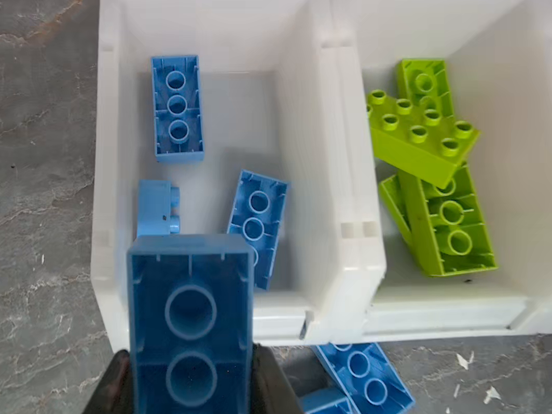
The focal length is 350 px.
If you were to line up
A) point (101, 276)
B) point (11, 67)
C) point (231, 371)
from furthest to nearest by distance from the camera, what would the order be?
1. point (11, 67)
2. point (101, 276)
3. point (231, 371)

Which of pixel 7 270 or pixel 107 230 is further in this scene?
pixel 7 270

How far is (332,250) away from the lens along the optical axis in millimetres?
174

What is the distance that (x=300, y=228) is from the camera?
0.213 m

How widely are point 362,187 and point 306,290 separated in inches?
2.56

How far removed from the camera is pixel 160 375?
3.24 inches

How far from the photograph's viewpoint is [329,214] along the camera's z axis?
0.575 ft

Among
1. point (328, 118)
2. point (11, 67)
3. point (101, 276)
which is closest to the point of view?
point (101, 276)

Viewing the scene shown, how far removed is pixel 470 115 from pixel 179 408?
0.826 ft

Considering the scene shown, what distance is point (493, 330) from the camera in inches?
9.35

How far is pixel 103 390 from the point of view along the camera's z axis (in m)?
0.072

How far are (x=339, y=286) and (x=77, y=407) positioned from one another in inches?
6.72

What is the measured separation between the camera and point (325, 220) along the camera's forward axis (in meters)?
0.180

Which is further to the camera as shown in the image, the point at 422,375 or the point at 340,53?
the point at 422,375

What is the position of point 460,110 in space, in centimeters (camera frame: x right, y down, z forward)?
(12.0, -6.3, 26.7)

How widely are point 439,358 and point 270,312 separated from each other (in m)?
0.132

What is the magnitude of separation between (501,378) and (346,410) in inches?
4.54

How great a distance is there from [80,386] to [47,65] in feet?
0.672

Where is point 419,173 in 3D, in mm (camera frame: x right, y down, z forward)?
(79, -20, 226)

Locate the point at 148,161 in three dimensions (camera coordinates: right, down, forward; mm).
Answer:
(-87, -29, 221)

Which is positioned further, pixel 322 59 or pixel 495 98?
pixel 495 98

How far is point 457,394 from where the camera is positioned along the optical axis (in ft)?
0.867

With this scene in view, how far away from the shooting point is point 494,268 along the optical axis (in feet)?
0.761
